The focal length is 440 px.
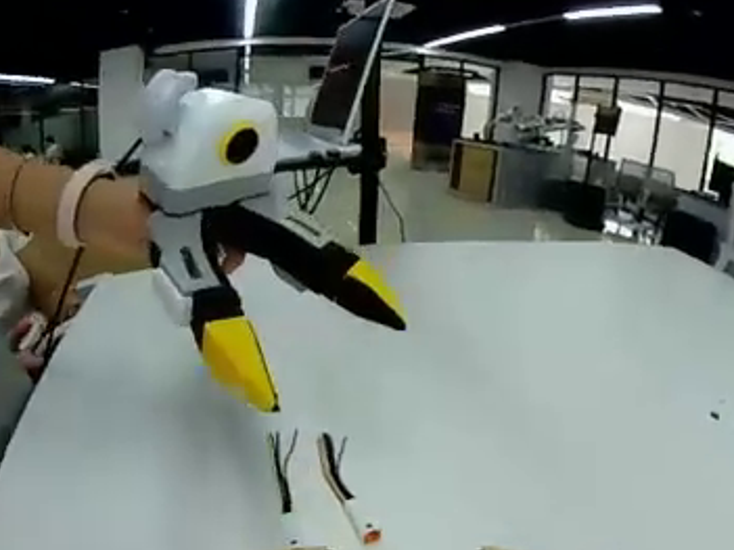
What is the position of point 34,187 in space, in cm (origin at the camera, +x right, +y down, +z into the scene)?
(-23.3, -7.5, 24.3)

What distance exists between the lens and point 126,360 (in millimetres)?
363

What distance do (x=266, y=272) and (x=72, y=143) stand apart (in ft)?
20.76

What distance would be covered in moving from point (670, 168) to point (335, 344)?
242.80 inches

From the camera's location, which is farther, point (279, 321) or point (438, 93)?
point (438, 93)

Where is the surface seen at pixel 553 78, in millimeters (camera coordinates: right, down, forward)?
(2804, -3230, 6044)

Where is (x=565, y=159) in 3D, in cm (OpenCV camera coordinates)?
(233.8, -147.8, 484.4)

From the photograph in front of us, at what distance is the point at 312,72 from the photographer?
225.66 inches

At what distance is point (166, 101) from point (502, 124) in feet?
18.47

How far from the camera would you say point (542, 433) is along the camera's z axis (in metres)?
0.29

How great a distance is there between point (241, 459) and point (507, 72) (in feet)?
22.42

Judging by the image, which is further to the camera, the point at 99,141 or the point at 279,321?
the point at 99,141

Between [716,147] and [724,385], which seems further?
[716,147]

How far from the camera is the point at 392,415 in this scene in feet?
1.01

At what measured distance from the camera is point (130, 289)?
524mm

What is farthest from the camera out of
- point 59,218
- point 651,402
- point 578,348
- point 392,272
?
point 392,272

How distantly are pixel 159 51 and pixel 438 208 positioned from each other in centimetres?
457.9

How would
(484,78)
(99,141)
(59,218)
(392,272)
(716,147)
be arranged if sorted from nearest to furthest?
1. (59,218)
2. (392,272)
3. (716,147)
4. (99,141)
5. (484,78)

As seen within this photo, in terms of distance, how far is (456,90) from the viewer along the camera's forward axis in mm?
5693

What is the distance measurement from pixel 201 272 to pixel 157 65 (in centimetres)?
665.7

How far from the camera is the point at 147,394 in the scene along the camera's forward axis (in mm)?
318

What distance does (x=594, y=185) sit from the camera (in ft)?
14.08

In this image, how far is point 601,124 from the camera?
13.040 ft
